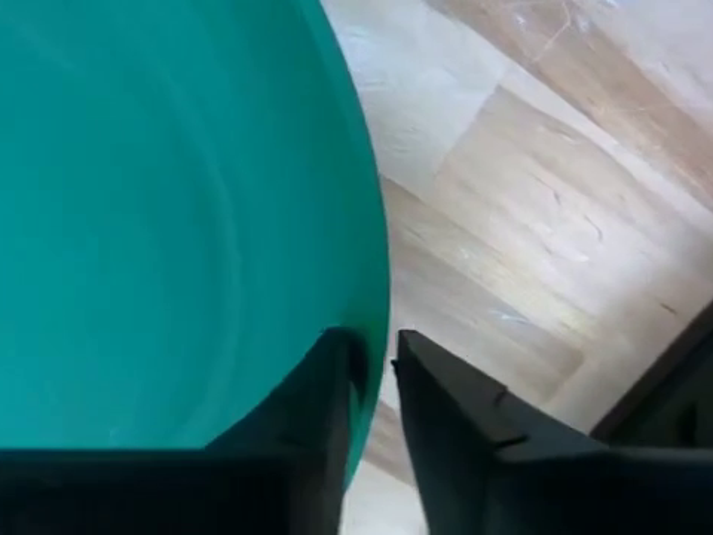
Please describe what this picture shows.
The picture shows a close view of a teal-green, round-edged dish resembling a plate, with its rim between the two dark jaws of a gripper above a light wooden surface.
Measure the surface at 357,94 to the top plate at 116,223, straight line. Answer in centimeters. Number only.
8.0
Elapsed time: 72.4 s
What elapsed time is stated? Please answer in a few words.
72.4 s
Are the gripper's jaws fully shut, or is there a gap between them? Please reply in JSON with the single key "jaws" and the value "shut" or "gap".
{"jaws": "gap"}
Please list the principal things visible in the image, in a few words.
Green plate-like dish, dark gripper jaws, wooden surface
